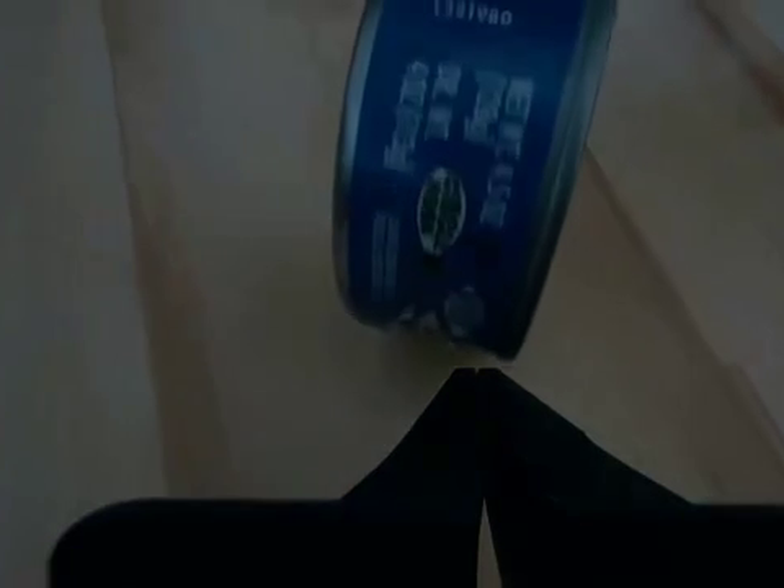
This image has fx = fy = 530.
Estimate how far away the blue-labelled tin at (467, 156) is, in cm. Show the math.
Real span ≈ 3.4 cm
Edge pixels: (342, 126), (574, 182)
Span in pixels = √((574 − 342)² + (182 − 126)²) = 239 px
Distance from the camera = focal length × real span ÷ span in pixels = 530 × 3.4 ÷ 239 = 7.5 cm
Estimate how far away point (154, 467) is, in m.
0.12
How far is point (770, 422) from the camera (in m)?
0.13
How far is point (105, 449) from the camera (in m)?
0.12
